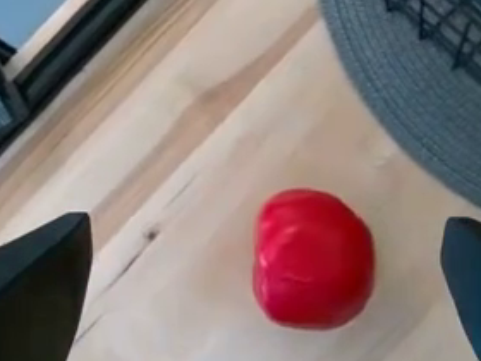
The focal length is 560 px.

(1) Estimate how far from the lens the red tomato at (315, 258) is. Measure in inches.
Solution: Depth: 10.2 inches.
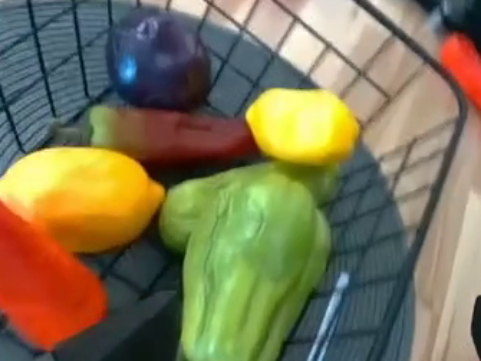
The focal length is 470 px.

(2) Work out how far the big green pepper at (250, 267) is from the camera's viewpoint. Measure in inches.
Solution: Its depth is about 8.2 inches.
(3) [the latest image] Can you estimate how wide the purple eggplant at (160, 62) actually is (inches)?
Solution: About 2.4 inches, judging by the image.
